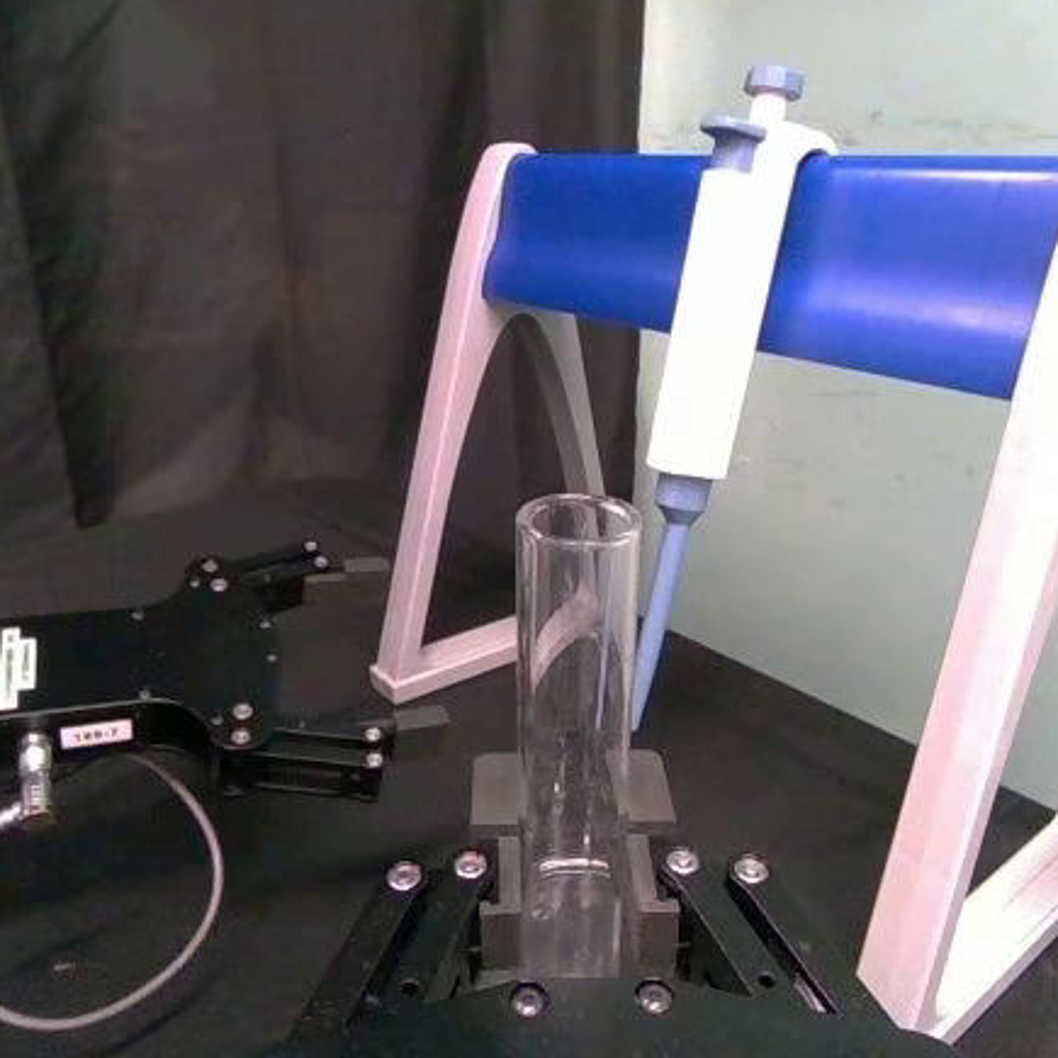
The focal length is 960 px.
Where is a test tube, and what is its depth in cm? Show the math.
Position in the image: (575, 521)
Edges: (519, 735), (628, 735)
Span in pixels = 628 - 519 = 109 px
Actual span ~ 1.6 cm
Distance = focal length * actual span / span in pixels = 960 * 1.6 / 109 = 14.1 cm
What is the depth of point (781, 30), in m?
0.735
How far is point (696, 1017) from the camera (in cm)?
9.7
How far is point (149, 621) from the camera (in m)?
0.327
